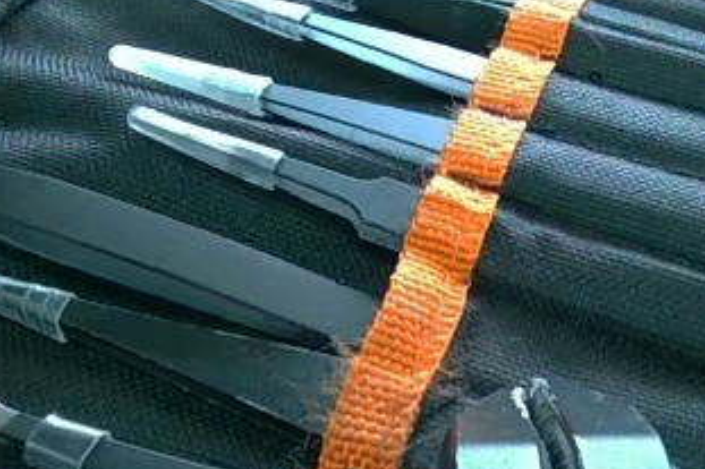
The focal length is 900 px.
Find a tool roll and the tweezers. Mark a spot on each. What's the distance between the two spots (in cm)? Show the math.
Tool roll: pixel (699, 200), depth ≈ 12.4 cm
Tweezers: pixel (411, 137), depth ≈ 12.8 cm
Offset in the image plane ≈ 4.1 cm
Depth offset = 12.8 − 12.4 = 0.4 cm
Distance = √(offset in the image plane² + depth offset²) = √(4.1² + 0.4²) = 4.1 cm
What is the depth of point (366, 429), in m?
0.10
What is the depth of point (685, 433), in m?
0.11
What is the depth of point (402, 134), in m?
0.13
